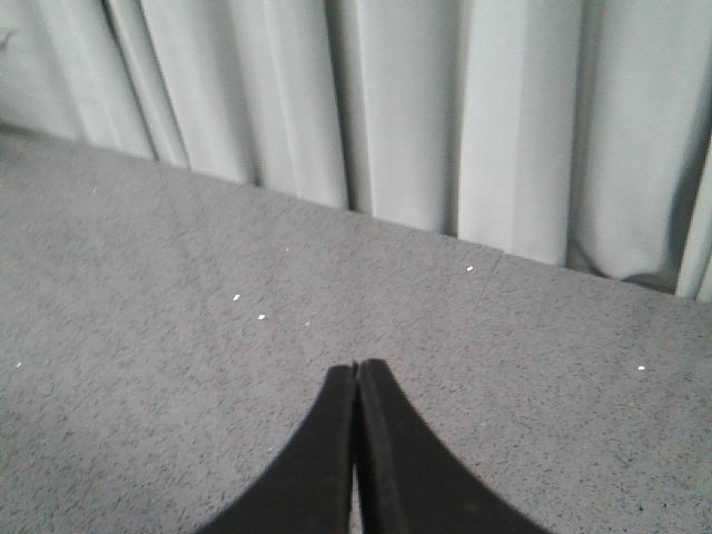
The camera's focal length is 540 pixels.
Query: Depth estimate for the surface at [375, 249], please. In centimeters, please.
Result: Around 66.6 centimeters.
Query: Depth estimate for the surface at [401, 377], please. In centimeters, please.
Result: Around 51.8 centimeters.
Query: Depth estimate for the surface at [349, 254], please. In centimeters, please.
Result: Around 66.2 centimeters.
Query: Depth estimate for the surface at [82, 96], please. In centimeters, please.
Result: Around 86.2 centimeters.
Query: Depth estimate for the surface at [57, 76], please. In centimeters, please.
Result: Around 86.7 centimeters.
Query: Depth estimate for the surface at [288, 378], please. In centimeters, please.
Result: Around 52.5 centimeters.
Query: Find the distance between the surface at [283, 183] and the camera. In centimeters, please.
Result: Close to 78.8 centimeters.
